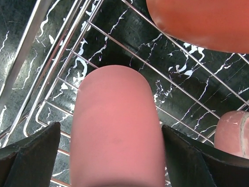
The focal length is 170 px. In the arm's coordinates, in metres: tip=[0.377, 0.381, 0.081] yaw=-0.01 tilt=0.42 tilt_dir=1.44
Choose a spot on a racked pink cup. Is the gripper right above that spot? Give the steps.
Racked pink cup: at (116, 147)
Going straight down, the gripper lands at: (109, 127)
Offset right in the picture ≈ 0.003 m
Offset up in the picture ≈ 0.020 m (as if seen from straight overhead; perspective puts the point's pixel below the landing spot)
Picture right, in the arm's axes = (cos(yaw), sin(yaw)) = (cos(-0.01), sin(-0.01)) = (1.000, -0.010)
Picture up, in the arm's axes = (-sin(yaw), cos(yaw)) = (0.010, 1.000)
Move = offset right × picture right + offset up × picture up = 0.003 × (1.000, -0.010) + 0.020 × (0.010, 1.000) = (0.003, 0.020) m
New position = tip + move = (0.377, 0.381) + (0.003, 0.020) = (0.380, 0.401) m
Distance to move = √(0.003² + 0.020²) = 0.02022 m
Lined up (within 0.02 m)? 0.02022 ≥ 0.02, so no
